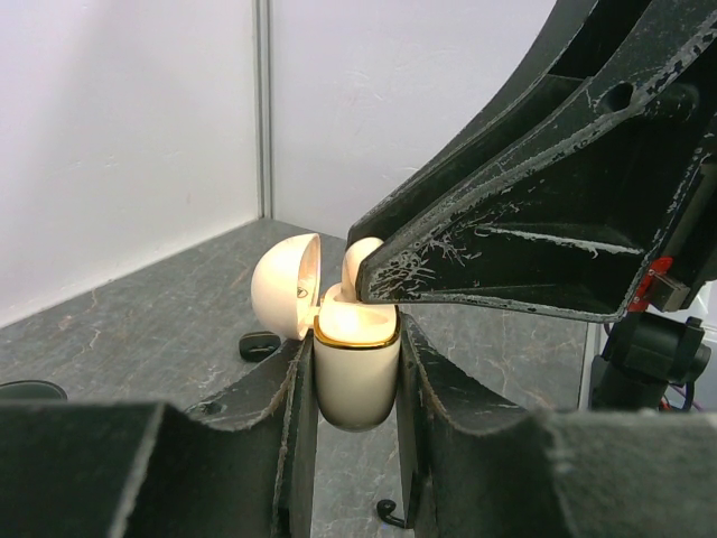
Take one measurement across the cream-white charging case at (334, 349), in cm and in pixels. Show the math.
Real size ≈ 5.8 cm
Endpoints: (306, 234), (355, 430)
Size in the image = √((355 - 306)² + (430 - 234)²) = 202 px
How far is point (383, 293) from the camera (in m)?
0.126
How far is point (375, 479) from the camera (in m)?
0.420
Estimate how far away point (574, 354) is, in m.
0.625
